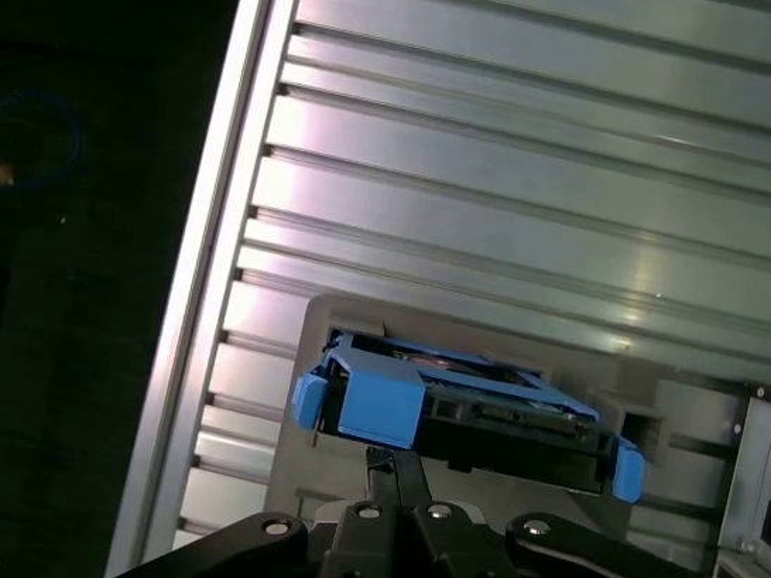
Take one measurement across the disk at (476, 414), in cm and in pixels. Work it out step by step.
Physical size ≈ 11.7 cm
Edge pixels: (297, 377), (639, 449)
Size in the image = √((639 - 297)² + (449 - 377)²) = 349 px
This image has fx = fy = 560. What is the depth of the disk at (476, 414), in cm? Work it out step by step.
Distance from the camera = focal length × physical size / size in the image = 560 × 11.7 / 349 = 18.8 cm
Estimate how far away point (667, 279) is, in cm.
34.5
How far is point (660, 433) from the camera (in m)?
0.298
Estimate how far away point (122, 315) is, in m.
1.172
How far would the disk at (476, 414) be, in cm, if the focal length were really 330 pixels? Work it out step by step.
Distance from the camera = focal length × physical size / size in the image = 330 × 11.7 / 349 = 11.1 cm
